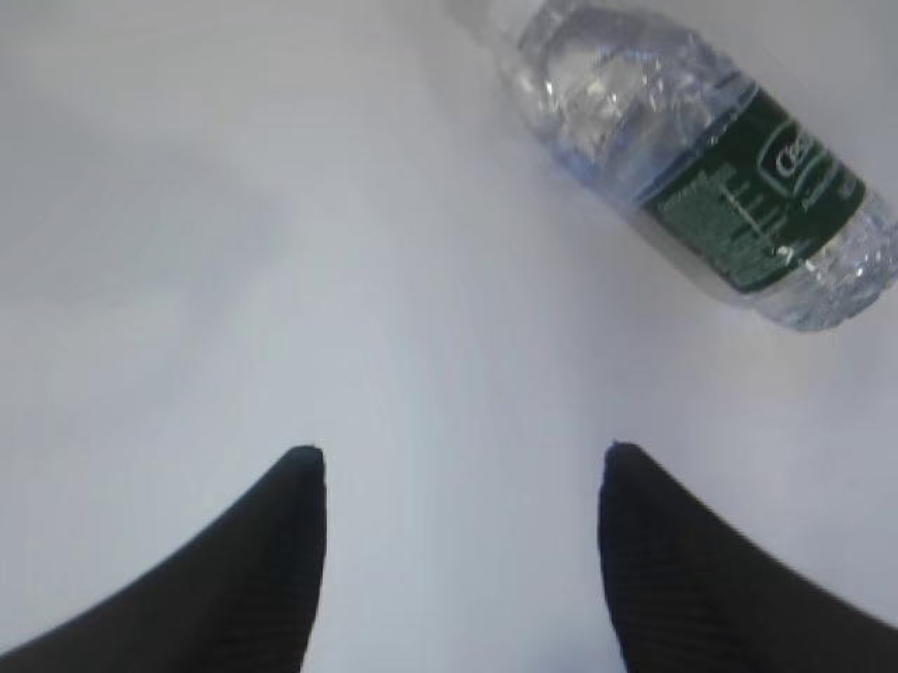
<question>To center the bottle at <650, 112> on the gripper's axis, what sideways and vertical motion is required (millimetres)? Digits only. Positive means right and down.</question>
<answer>68, -51</answer>
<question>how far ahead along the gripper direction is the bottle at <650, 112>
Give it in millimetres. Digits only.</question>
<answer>154</answer>
